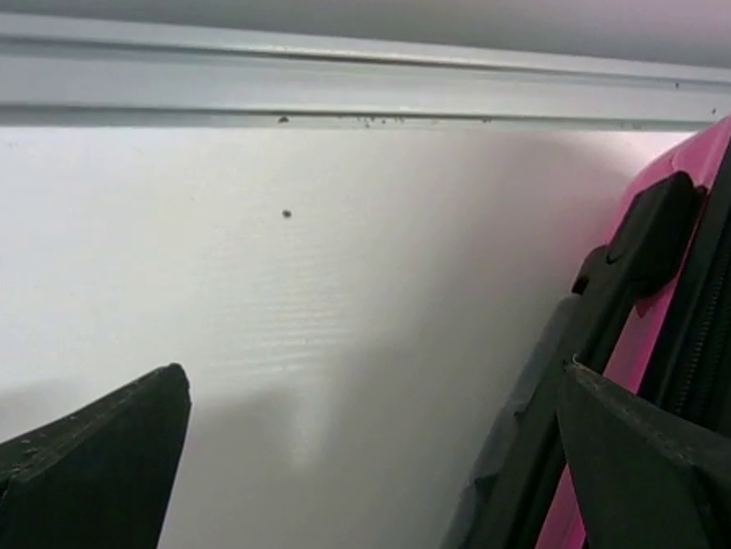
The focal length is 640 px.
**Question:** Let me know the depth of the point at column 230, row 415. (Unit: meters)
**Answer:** 0.233 m.

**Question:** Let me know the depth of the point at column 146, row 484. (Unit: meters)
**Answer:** 0.126 m.

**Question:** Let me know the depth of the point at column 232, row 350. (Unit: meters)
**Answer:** 0.240 m.

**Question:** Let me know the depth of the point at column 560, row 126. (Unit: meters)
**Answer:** 0.339 m.

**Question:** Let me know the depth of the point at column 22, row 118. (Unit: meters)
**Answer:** 0.242 m.

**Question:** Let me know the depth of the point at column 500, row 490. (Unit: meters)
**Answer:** 0.203 m.

